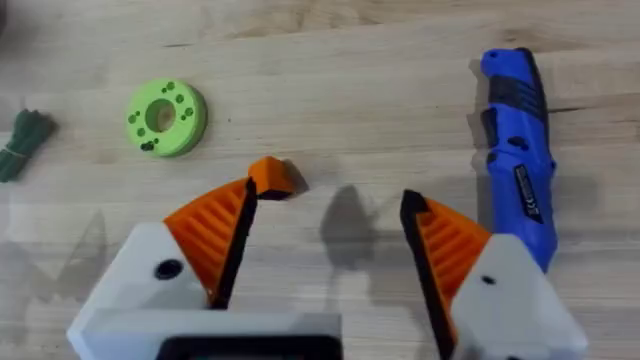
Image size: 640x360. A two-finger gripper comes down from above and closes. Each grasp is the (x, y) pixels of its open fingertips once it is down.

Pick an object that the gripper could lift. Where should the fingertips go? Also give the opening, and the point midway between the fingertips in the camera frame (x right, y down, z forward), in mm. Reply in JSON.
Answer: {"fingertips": [[184, 159], [188, 80]], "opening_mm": 90, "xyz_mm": [-154, -61, 408]}

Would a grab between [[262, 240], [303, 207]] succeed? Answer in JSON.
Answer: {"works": false, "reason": "misses"}

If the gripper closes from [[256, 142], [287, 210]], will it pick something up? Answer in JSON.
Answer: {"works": true}

